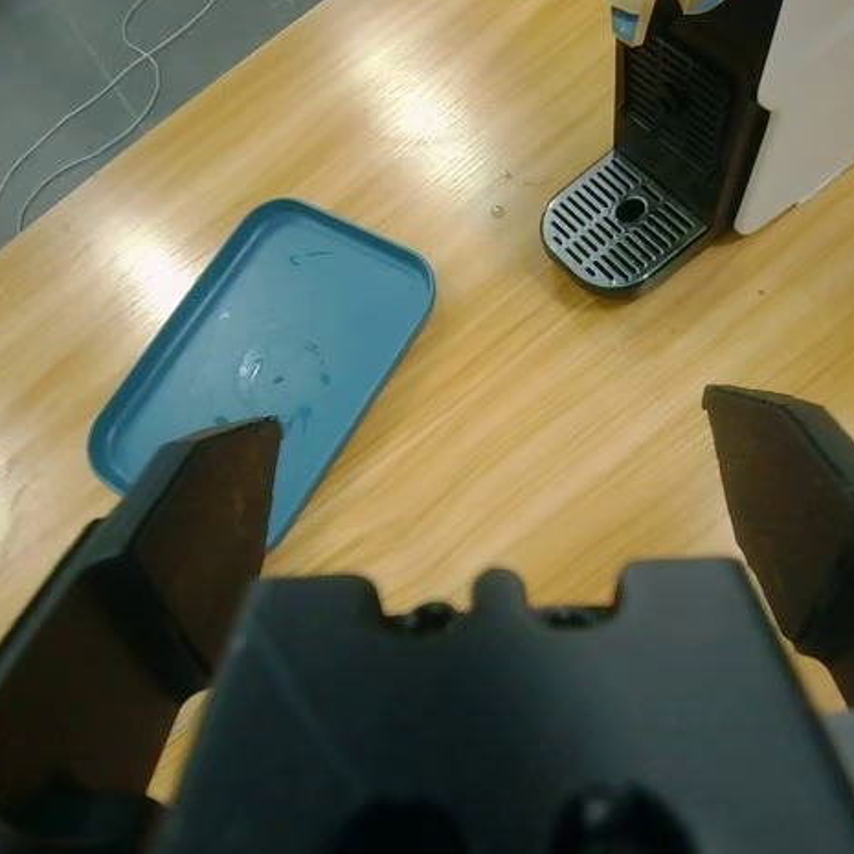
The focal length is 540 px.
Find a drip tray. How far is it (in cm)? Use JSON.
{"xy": [618, 230], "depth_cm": 33.0}
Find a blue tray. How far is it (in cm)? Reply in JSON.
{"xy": [294, 325], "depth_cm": 38.2}
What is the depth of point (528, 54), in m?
0.410
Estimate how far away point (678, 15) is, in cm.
23.3
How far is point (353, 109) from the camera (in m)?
0.426
